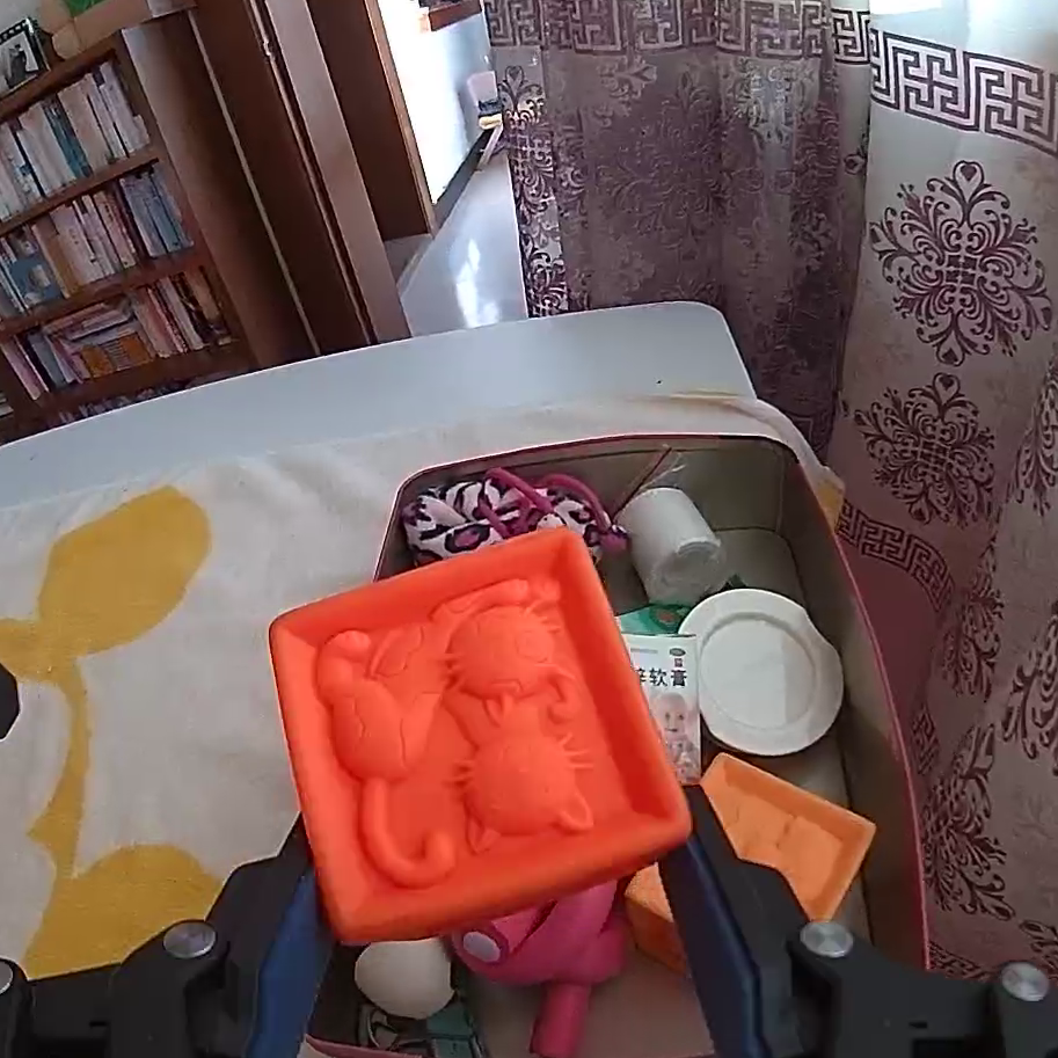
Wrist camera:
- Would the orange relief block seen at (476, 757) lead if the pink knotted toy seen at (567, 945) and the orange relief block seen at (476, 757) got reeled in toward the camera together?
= yes
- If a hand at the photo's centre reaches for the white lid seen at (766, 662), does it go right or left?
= right
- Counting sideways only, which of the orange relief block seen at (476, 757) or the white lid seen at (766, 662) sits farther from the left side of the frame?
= the white lid
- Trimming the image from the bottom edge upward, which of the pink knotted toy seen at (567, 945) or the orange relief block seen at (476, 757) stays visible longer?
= the orange relief block
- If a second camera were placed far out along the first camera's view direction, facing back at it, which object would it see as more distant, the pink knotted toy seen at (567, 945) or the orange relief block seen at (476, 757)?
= the orange relief block
